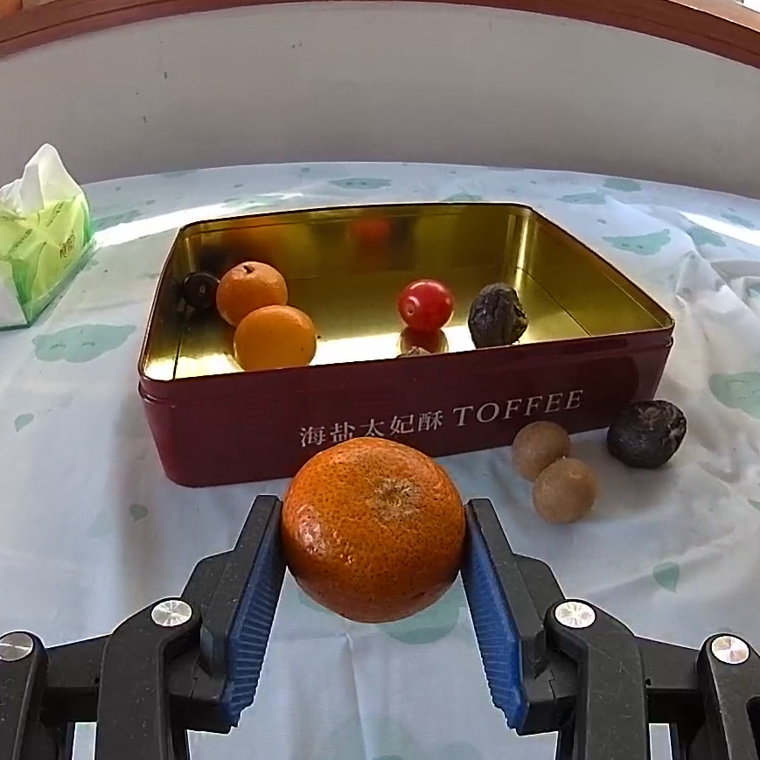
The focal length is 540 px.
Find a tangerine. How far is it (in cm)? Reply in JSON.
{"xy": [370, 514], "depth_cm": 10.2}
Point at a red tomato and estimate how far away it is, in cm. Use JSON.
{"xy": [423, 305], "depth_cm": 28.8}
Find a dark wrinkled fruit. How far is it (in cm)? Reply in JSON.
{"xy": [647, 432], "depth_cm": 20.6}
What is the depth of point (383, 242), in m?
0.352
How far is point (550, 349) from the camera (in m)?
0.203
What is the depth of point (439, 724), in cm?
13.0
